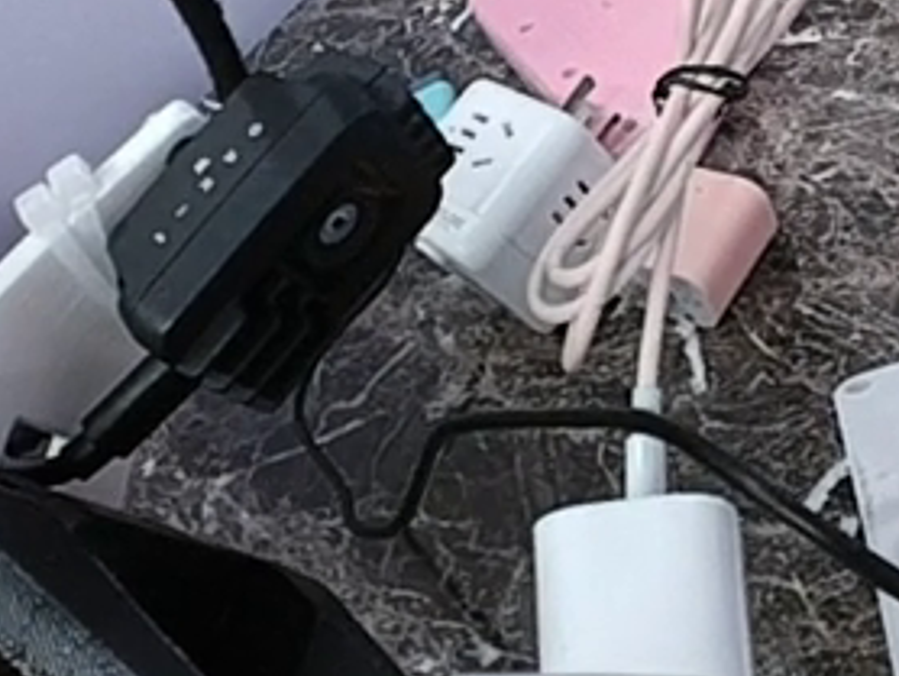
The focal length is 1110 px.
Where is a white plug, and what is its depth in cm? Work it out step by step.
Position in the image: (528, 163)
Endpoints: (474, 282), (542, 100)
Span in the image = sqrt((542 - 474)^2 + (282 - 100)^2) = 194 px
Actual span: about 6.2 cm
Distance from the camera = focal length * actual span / span in the image = 1110 * 6.2 / 194 = 35.5 cm
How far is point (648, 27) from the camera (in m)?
0.394
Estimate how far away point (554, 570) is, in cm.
14.1
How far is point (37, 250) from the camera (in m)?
0.149
